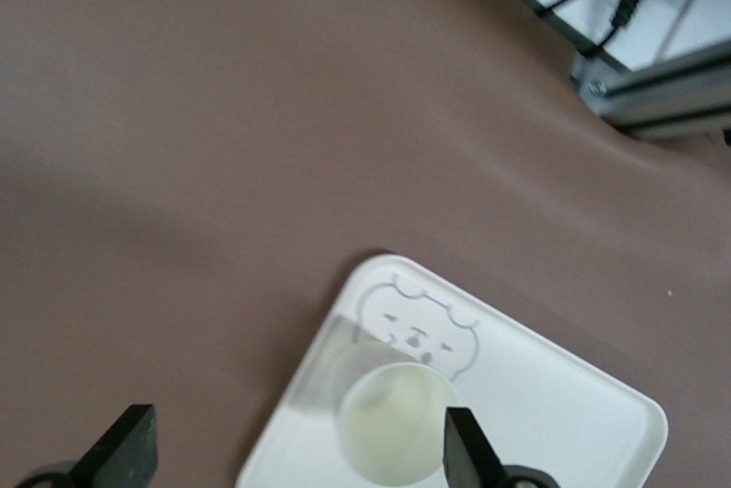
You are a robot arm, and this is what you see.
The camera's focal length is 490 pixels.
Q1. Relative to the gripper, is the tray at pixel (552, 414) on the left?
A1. No

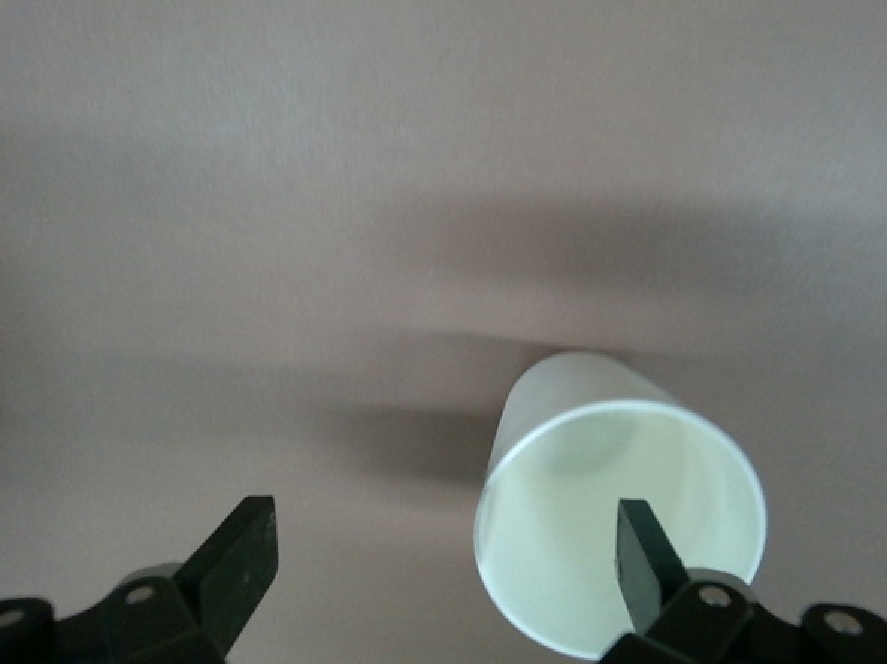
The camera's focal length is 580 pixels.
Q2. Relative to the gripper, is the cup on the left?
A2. No

